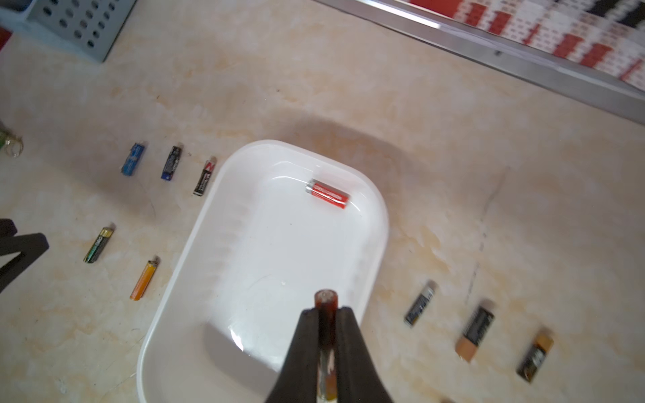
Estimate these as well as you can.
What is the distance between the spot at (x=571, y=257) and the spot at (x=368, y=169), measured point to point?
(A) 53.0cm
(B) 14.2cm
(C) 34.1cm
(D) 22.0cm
D
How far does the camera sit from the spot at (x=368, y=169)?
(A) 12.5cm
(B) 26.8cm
B
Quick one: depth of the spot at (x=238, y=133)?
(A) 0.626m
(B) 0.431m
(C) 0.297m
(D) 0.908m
C
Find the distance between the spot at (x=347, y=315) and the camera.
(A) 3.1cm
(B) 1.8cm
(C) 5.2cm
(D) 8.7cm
D
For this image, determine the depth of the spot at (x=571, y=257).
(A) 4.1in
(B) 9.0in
B
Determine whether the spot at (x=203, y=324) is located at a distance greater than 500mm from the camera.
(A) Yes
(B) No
B
